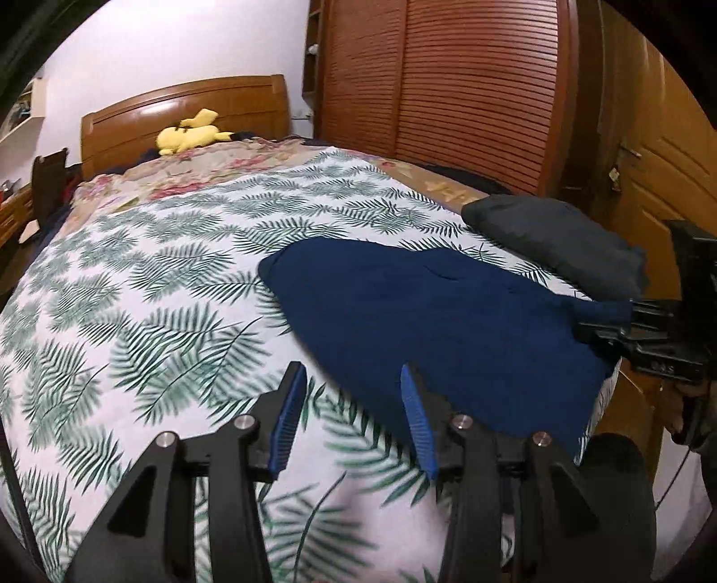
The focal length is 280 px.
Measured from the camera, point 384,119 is 106.5 centimeters away.
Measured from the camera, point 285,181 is 73.9 centimeters away.
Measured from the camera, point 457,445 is 7.0 centimeters away.
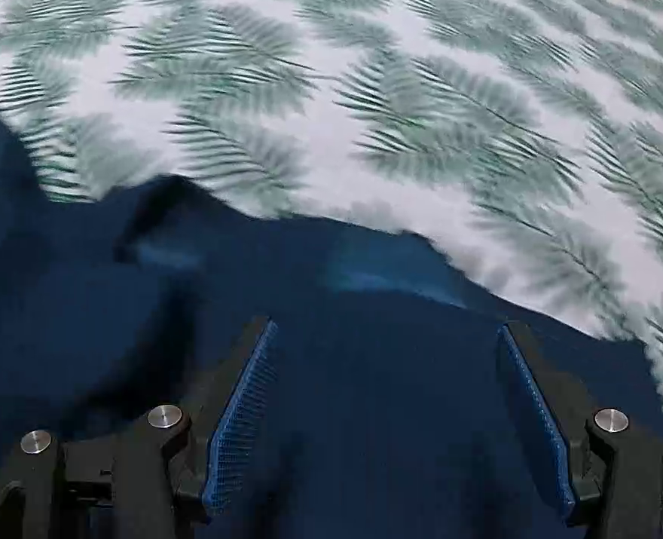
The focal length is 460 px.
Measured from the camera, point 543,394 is 8.5 centimeters away.
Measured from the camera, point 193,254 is 21.7 centimeters away.
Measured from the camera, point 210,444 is 7.7 centimeters away.
